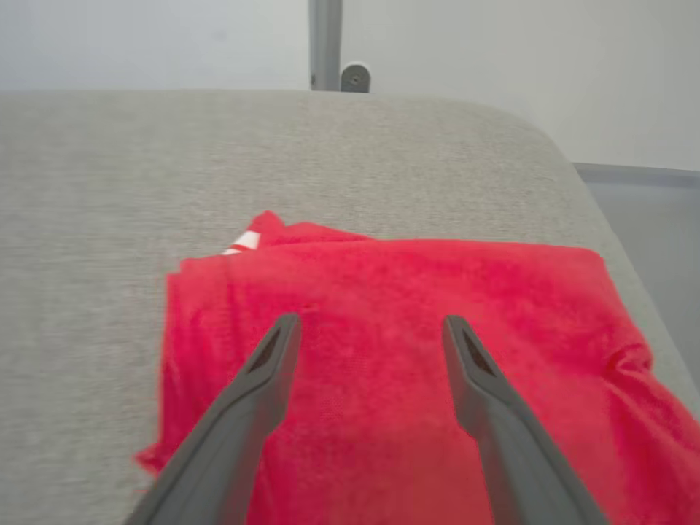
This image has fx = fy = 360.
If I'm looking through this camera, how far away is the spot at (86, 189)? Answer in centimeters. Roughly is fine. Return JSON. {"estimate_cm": 22}
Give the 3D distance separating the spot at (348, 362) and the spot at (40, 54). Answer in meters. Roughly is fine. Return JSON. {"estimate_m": 0.52}
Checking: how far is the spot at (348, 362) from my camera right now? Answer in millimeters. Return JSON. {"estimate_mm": 162}
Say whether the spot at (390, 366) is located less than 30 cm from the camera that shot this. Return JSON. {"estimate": true}
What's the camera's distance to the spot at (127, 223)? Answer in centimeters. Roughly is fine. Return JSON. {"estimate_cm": 21}
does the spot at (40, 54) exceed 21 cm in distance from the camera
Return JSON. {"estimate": true}
